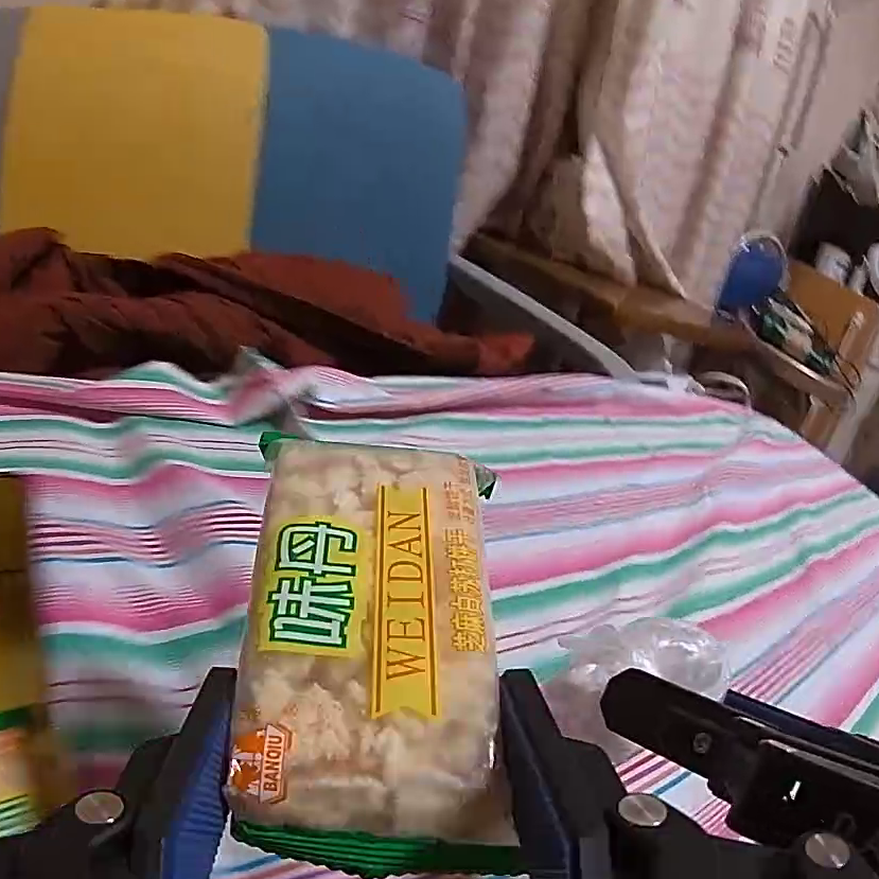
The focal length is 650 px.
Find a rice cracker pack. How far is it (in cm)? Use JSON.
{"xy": [373, 651], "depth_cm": 11.1}
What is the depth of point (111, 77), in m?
0.72
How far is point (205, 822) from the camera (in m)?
0.08
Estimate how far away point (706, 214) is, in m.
1.41
